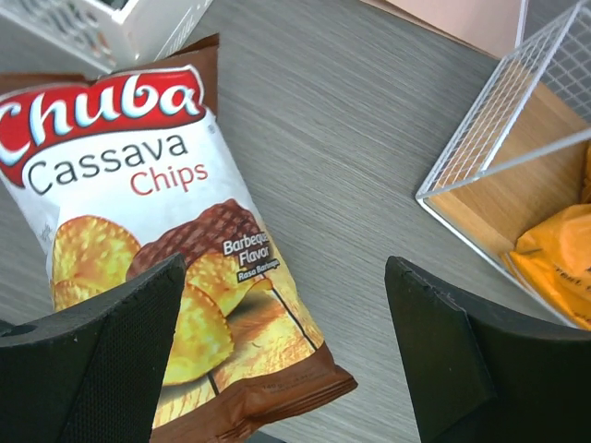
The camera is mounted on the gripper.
If I'm looking through this camera, how far away is point (421,378) in inches?
roughly 4.4 inches
If I'm looking through this camera, how far away is point (219,318) in inches?
roughly 7.8 inches
If I'm looking through this camera, how far away is point (33,125) in inches?
roughly 7.7 inches
If I'm looking through this camera, how far away is point (106,274) in inches?
roughly 7.2 inches
If I'm looking through this camera, how far away is point (126,243) in inches?
roughly 7.4 inches
If I'm looking through this camera, how far away is point (369,372) in inches?
roughly 11.7 inches
What's the camera's distance to point (420,310) in inches?
roughly 4.4 inches
